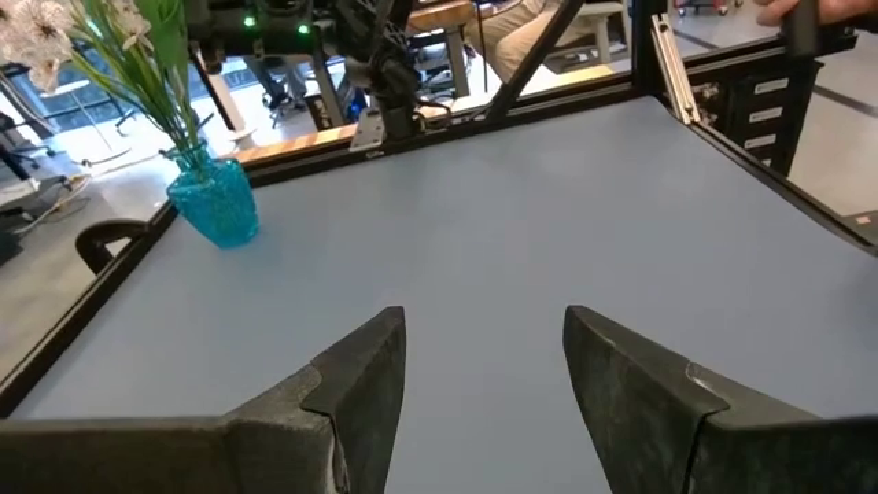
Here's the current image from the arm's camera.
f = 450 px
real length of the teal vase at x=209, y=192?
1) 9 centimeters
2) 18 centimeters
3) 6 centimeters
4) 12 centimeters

4) 12 centimeters

